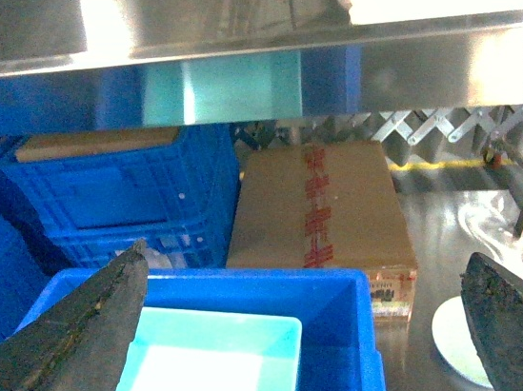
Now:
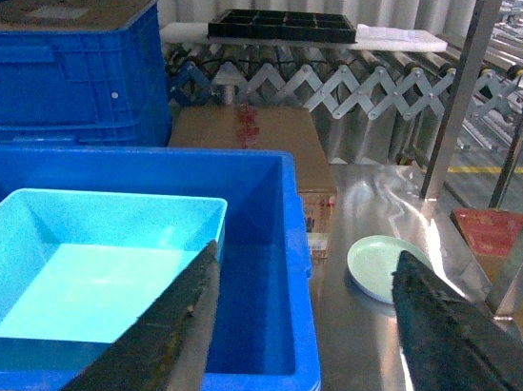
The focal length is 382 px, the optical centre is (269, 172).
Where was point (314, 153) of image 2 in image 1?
[390, 207]
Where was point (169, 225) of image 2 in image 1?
[245, 336]
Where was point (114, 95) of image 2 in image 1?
[181, 196]
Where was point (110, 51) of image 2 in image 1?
[172, 161]
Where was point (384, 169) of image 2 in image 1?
[469, 197]
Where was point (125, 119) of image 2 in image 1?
[194, 215]
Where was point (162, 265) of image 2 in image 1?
[243, 376]
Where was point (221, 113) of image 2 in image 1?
[288, 159]
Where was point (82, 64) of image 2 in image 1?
[148, 174]
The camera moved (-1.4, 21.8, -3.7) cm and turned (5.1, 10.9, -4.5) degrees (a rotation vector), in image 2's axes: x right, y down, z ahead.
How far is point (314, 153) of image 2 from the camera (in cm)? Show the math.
In image 1: (390, 207)
Lens distortion: small
With the camera's turn undone = (390, 207) rotated by (-5.1, -10.9, 4.5) degrees = (310, 246)
Disparity in y = 246 − 153 = 93 px
Pixels from centre = 246 − 172 = 74 px
Depth = (focal length × move down − pixels from centre × move ahead) ÷ disparity = (382 × 21.8 − 74 × (-3.7)) ÷ 93 = (8327.6 − (-273.8)) ÷ 93 = 8601.4 ÷ 93 = 92.5 cm
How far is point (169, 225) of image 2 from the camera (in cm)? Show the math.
In image 1: (245, 336)
Lens distortion: small
With the camera's turn undone = (245, 336) rotated by (-5.1, -10.9, 4.5) degrees = (152, 379)
Disparity in y = 379 − 225 = 154 px
Pixels from centre = 379 − 172 = 207 px
Depth = (focal length × move down − pixels from centre × move ahead) ÷ disparity = (382 × 21.8 − 207 × (-3.7)) ÷ 154 = (8327.6 − (-765.9)) ÷ 154 = 9093.5 ÷ 154 = 59.0 cm
